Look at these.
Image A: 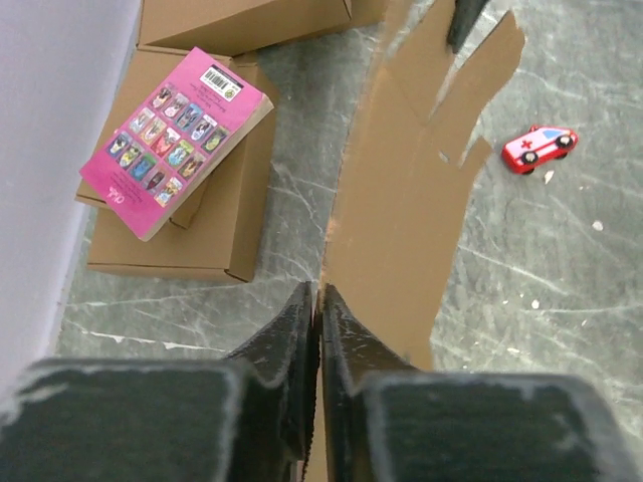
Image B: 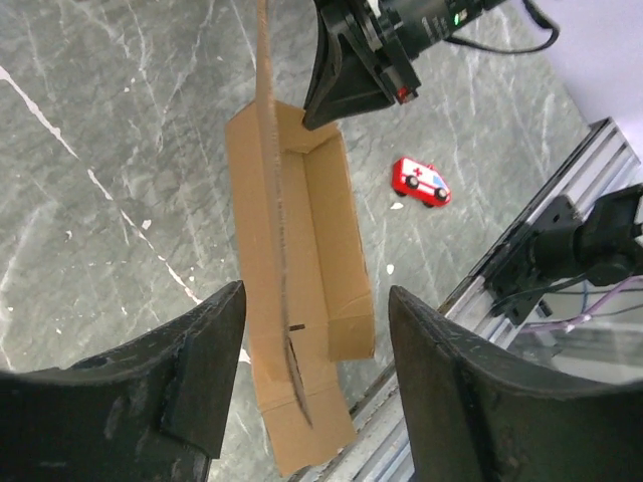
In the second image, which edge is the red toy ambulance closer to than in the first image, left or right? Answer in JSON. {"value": "left"}
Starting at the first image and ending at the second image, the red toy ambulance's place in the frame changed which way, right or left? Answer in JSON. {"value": "left"}
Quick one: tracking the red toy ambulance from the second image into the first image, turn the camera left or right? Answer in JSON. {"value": "right"}
